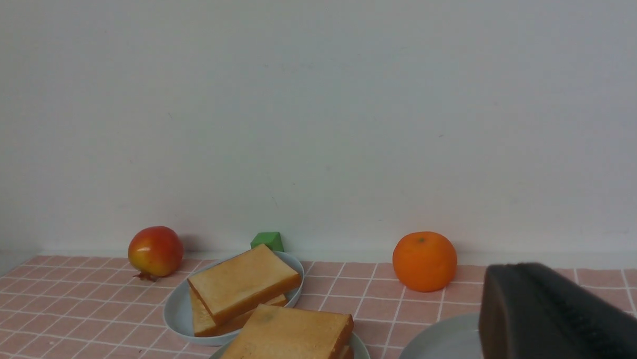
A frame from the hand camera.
Query: Please tell me the depth of the surface at x=529, y=228 as seen from the camera.
Result: 589 mm
Query: What's the range from the camera to the surface at x=576, y=26?
Result: 477 mm
Query: quick q: the surface at x=43, y=206 under 560 mm from the cam? Reply YES or NO.
Result: NO
Query: The surface at x=529, y=228 to the surface at x=325, y=251, how far?
Result: 284 mm
Query: How far does the surface at x=90, y=210 lie from the point of view of this shot?
Result: 861 mm
Query: How far away does the surface at x=573, y=230 sit from the point where this was shot?
Result: 571 mm
Query: What depth would a depth sensor at the camera report for the surface at x=301, y=201?
Result: 692 mm
Query: Is the surface at x=325, y=251 more than 430 mm from where the picture was taken? Reply YES or NO.
Result: YES
